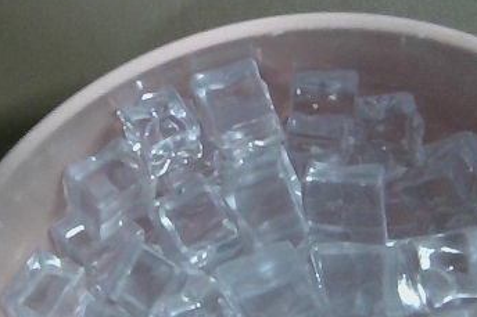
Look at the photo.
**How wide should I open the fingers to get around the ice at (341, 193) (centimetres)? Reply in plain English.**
Roughly 2.4 cm.

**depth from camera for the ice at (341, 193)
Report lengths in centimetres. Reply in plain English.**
Its depth is about 19.7 cm.

